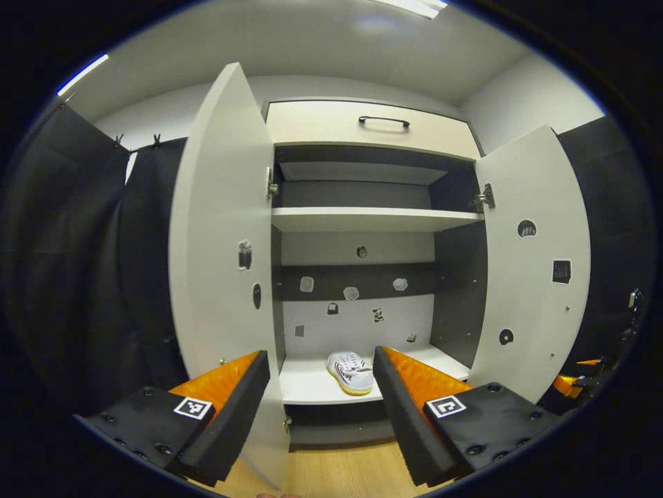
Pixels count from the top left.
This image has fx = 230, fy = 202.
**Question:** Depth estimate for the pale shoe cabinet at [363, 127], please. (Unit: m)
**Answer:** Approximately 0.43 m

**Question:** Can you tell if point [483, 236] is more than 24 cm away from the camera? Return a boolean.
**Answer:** True

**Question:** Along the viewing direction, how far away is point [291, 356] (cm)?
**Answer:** Approximately 63 cm

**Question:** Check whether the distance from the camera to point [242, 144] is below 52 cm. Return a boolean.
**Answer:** True

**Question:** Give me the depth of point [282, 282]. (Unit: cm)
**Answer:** Approximately 63 cm

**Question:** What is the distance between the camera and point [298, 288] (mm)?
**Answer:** Approximately 635 mm

